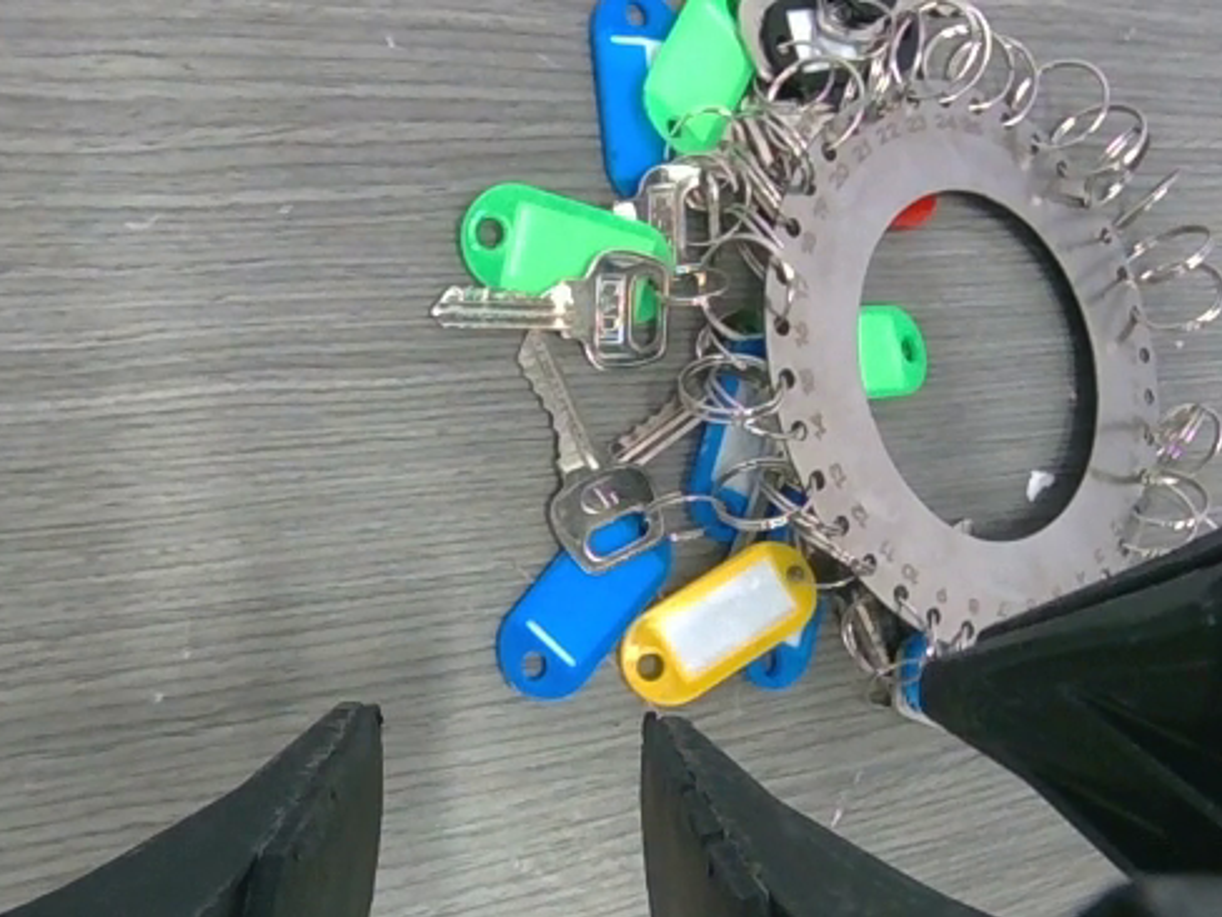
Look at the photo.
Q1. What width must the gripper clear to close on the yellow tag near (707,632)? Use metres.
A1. 0.021 m.

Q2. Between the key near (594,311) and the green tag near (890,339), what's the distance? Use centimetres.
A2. 7.6 cm.

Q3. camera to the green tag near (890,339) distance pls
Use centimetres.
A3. 25.7 cm.

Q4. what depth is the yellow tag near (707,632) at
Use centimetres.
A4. 23.5 cm.

